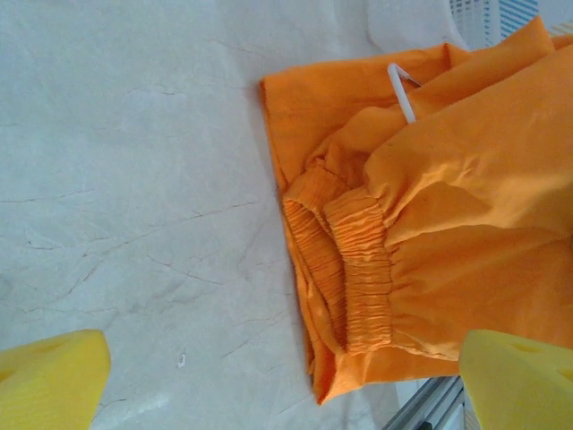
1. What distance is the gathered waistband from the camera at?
~27.1cm
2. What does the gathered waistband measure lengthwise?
~15.2cm
